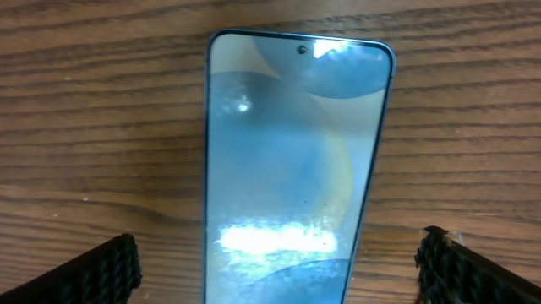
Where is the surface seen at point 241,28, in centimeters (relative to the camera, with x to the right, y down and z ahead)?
(-1.2, -5.1, 11.3)

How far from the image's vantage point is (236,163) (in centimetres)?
12.0

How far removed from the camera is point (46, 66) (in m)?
0.118

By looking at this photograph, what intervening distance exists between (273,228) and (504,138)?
11.4 centimetres

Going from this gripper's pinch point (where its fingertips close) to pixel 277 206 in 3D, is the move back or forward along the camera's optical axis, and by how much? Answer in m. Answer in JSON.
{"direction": "forward", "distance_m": 0.030}

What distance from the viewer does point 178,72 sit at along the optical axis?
118 millimetres

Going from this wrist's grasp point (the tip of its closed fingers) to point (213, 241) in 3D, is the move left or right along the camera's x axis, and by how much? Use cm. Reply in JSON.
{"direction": "left", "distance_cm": 2.7}

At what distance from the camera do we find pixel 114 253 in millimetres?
82

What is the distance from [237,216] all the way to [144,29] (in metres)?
0.090

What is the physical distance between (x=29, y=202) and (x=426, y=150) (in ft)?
0.647

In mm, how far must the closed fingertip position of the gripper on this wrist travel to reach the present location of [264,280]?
54

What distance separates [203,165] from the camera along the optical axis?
131 mm

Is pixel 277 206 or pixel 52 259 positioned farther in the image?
pixel 52 259

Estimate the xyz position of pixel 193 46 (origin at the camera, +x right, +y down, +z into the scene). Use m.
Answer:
(-0.033, -0.045, 0.115)

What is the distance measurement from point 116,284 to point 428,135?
0.136 m

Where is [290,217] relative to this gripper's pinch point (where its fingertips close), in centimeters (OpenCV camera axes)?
(1.0, -0.4, 3.2)

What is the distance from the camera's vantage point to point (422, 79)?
0.118 meters

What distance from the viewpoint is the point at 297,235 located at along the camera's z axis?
0.130 meters

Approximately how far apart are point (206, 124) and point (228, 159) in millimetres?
17

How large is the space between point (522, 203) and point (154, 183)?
182mm

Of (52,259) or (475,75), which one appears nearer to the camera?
(475,75)

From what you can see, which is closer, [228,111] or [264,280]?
[228,111]

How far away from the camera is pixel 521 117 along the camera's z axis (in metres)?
0.122

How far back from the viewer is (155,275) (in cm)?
15.0

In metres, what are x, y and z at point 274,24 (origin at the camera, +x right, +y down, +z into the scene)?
(0.001, -0.052, 0.112)
